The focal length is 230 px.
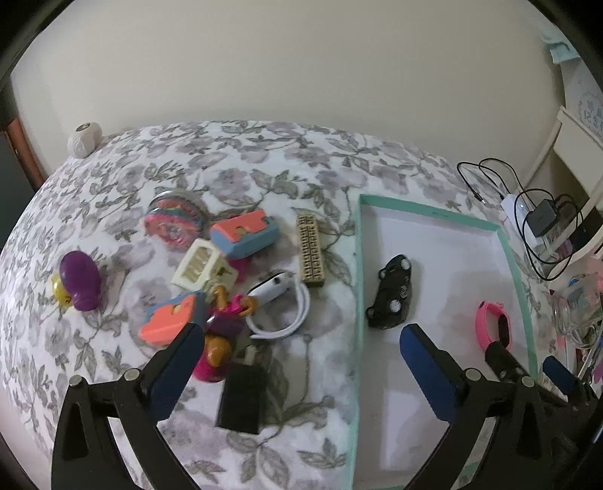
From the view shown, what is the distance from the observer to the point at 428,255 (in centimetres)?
24.4

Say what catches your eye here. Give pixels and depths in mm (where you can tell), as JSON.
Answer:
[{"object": "white watch", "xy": [269, 288], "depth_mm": 187}, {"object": "white ball", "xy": [84, 139]}, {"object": "cream block", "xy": [198, 265], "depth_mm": 199}, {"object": "purple toy", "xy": [81, 280]}, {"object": "black toy car", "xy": [392, 298], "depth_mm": 183}, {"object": "doll", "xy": [225, 320], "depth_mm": 168}]

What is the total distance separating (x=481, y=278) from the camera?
0.757 feet

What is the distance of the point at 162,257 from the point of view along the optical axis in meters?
0.232

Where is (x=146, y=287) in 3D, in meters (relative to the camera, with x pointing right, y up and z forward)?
(-0.168, -0.031, 0.211)

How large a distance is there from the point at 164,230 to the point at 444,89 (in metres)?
0.530

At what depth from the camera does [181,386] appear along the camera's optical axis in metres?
0.078

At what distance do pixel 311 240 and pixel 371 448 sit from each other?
20.8 centimetres

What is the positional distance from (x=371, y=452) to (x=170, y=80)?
0.726 metres

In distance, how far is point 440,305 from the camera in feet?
0.695

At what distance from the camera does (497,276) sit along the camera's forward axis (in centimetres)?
23.4

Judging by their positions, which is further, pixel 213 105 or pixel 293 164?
pixel 213 105

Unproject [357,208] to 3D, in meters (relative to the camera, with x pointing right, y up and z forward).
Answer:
(0.062, 0.055, 0.241)

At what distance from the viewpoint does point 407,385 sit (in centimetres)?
16.9

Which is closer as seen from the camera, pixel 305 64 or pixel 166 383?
pixel 166 383

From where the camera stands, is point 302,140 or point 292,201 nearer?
point 292,201

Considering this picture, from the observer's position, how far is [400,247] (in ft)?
0.817

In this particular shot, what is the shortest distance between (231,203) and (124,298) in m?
0.177
